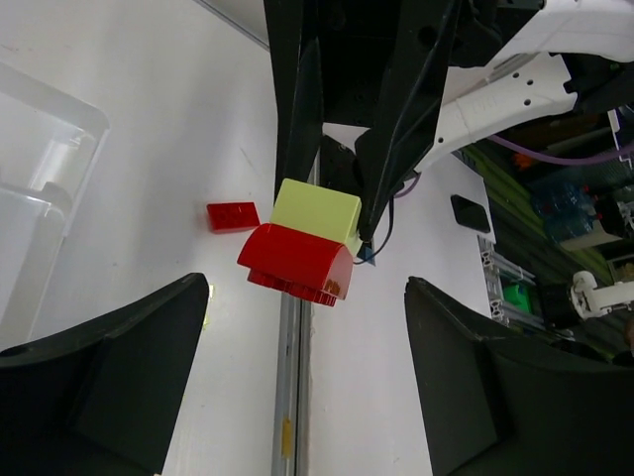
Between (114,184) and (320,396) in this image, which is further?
(320,396)

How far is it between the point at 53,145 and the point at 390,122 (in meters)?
0.36

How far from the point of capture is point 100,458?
83mm

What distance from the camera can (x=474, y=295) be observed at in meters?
0.82

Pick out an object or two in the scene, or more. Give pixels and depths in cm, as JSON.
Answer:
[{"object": "red rounded brick", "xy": [298, 262], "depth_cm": 13.5}]

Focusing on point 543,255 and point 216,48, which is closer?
point 216,48

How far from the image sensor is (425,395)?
0.12 meters

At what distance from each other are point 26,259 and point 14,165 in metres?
0.09

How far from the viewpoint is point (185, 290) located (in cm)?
13.0

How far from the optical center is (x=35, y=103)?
36.4cm

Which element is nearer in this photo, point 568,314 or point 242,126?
point 242,126

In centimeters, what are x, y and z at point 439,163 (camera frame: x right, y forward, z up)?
(29.1, 92.3, 18.6)

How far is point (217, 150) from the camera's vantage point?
0.50 m

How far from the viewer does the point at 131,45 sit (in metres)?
0.46

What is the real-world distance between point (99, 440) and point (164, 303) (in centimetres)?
4.0

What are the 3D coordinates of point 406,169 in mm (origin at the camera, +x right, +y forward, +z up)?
(43, 188, 35)

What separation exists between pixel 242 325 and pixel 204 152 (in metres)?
0.22

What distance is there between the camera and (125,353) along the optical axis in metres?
0.09
